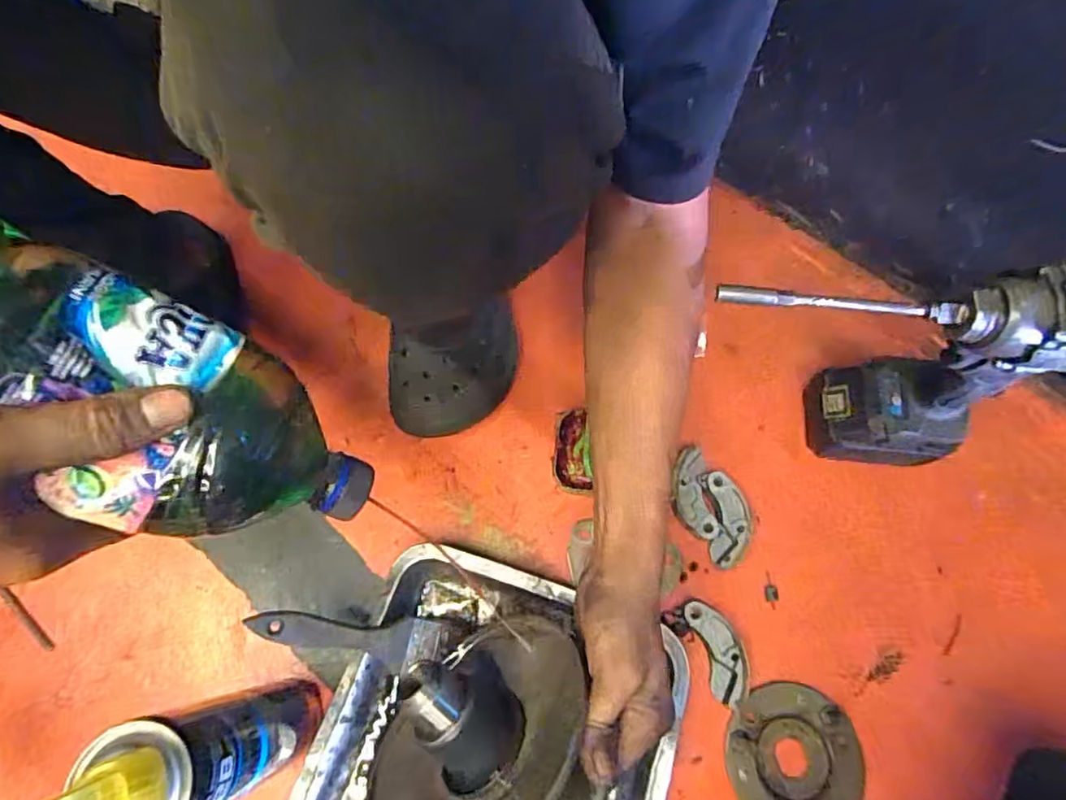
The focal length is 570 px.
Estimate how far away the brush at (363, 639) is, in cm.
44.1
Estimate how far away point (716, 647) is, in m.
0.476
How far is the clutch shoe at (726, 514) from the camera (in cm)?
52.8
